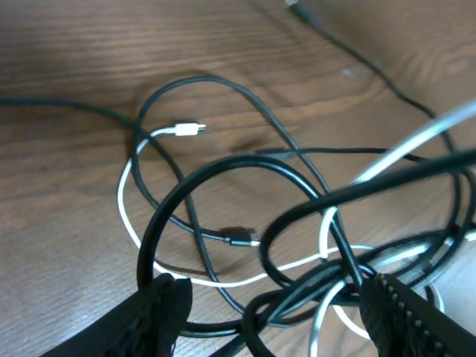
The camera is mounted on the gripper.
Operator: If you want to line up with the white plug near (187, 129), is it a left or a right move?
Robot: left
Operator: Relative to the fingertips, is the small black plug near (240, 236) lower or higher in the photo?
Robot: higher
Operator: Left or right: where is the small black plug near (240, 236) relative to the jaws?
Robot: left
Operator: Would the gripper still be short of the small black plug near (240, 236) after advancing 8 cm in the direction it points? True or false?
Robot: true
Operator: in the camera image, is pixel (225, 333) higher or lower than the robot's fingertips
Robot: lower
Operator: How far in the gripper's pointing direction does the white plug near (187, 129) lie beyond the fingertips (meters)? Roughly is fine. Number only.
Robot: 0.18
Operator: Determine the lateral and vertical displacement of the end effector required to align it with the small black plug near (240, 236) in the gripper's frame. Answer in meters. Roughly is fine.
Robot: left 0.03, down 0.09
